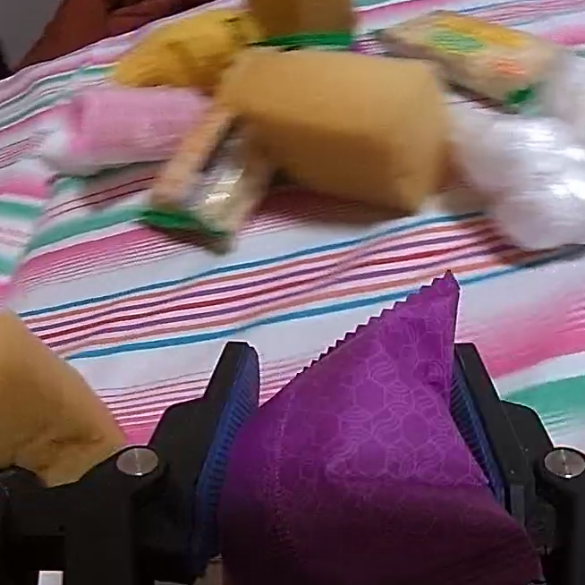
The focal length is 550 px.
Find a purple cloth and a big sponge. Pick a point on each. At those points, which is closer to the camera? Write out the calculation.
Purple cloth: pixel (362, 516), depth ≈ 7.2 cm
Big sponge: pixel (348, 124), depth ≈ 17.4 cm
Compare the depths: 7.2 < 17.4
Answer: purple cloth
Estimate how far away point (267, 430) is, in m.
0.088
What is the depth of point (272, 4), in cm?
27.9
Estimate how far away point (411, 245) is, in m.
0.193
